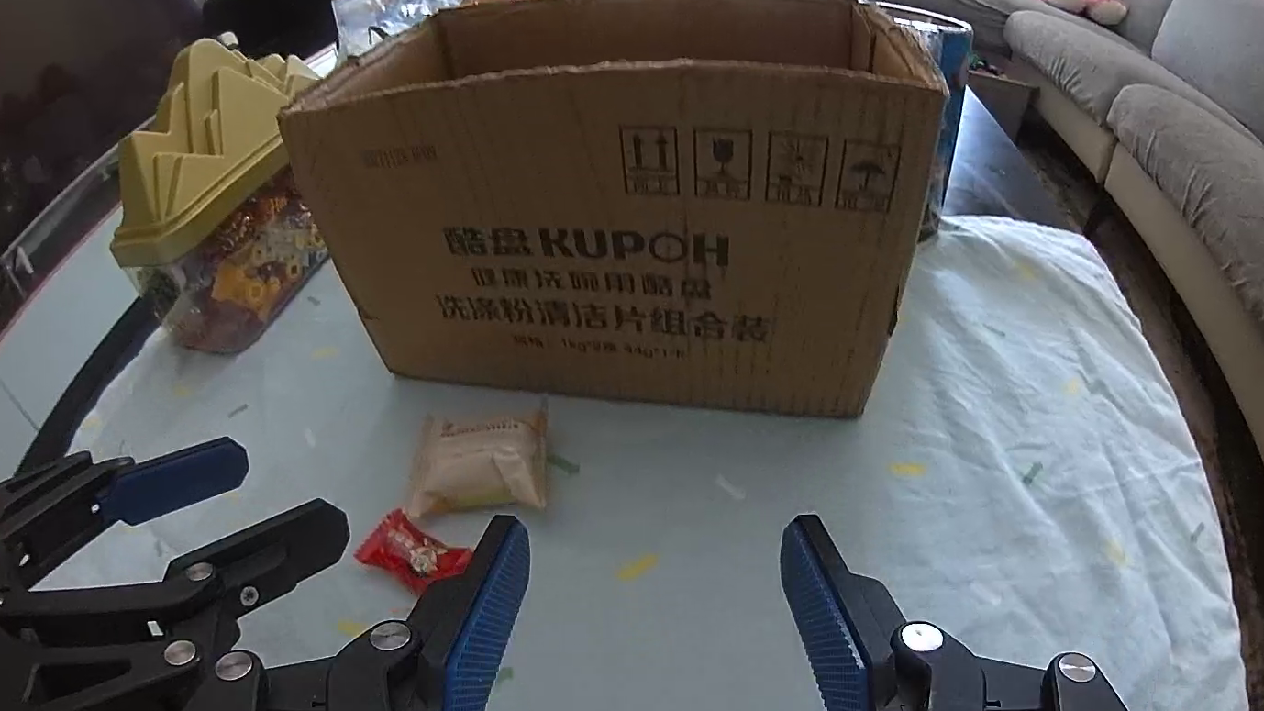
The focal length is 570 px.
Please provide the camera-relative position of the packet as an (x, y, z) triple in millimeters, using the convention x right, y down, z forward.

(-64, 33, 202)

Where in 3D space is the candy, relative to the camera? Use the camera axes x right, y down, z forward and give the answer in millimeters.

(-89, 67, 189)

